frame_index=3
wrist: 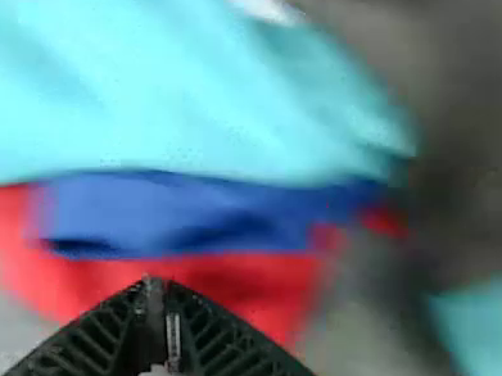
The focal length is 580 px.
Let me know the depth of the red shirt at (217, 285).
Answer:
Depth: 155 mm.
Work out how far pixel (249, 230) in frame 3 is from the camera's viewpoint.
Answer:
The depth is 159 mm.
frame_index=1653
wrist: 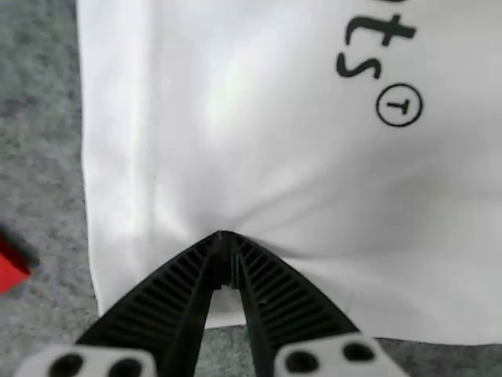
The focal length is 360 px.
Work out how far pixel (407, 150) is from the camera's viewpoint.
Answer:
That's 108 mm.
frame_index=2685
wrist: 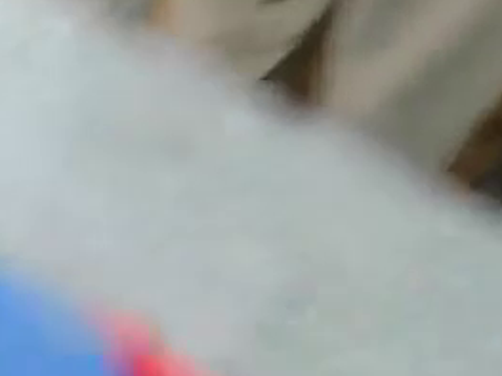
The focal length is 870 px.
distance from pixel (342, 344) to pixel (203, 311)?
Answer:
roughly 61 mm
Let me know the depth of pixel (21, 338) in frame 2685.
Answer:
343 mm from the camera.
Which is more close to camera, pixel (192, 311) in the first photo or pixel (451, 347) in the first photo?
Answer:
I'd say pixel (192, 311) in the first photo.
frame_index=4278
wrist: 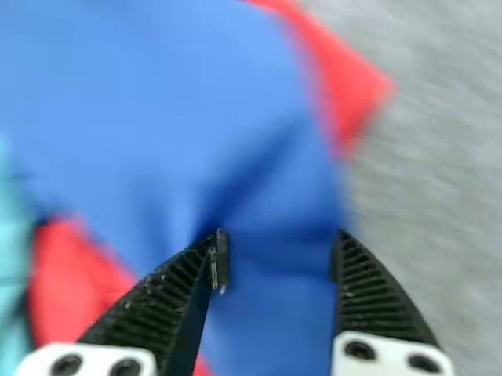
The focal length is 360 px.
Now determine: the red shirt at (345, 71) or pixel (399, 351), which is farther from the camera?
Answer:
The red shirt at (345, 71) sits farther back.
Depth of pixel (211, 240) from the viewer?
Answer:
It's 127 mm away.
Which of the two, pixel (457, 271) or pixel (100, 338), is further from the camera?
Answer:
That would be pixel (457, 271).
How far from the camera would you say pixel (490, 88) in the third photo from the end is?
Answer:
Estimated at 99 mm.
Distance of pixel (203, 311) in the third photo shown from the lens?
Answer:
374 mm.
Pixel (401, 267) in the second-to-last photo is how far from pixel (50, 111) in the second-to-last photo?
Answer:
Close to 181 mm.
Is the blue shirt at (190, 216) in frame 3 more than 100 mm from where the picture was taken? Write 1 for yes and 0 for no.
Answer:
1
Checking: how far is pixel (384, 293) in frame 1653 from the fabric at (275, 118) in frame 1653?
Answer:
About 80 mm.
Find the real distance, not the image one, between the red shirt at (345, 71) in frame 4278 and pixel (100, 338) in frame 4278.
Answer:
Looks like 146 mm.
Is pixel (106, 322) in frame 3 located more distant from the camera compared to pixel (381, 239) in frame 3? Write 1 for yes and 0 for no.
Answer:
0
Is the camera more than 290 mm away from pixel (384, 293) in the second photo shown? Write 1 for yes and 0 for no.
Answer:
0
